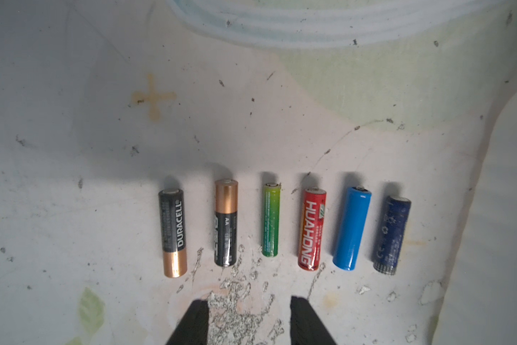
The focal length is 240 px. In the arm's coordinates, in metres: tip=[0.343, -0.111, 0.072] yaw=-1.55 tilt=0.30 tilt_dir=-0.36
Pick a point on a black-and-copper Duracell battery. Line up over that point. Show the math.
Black-and-copper Duracell battery: pixel (171, 203)
Going straight down, the gripper lands at: (240, 235)
Offset right in the image ~ -0.039 m
Offset up in the image ~ 0.022 m
Image right, in the arm's axes = (cos(yaw), sin(yaw)) = (cos(-1.55), sin(-1.55)) = (0.021, -1.000)
Image up, in the arm's axes = (-sin(yaw), cos(yaw)) = (1.000, 0.021)
Move = offset right * image right + offset up * image up = -0.039 * (0.021, -1.000) + 0.022 * (1.000, 0.021) = (0.021, 0.039) m
New position = tip + move = (0.343, -0.111) + (0.021, 0.039) = (0.364, -0.072) m
Length of the move = sqrt(0.021**2 + 0.039**2) = 0.044 m
Already lined up (within 0.02 m)? 0.044 >= 0.02, so no
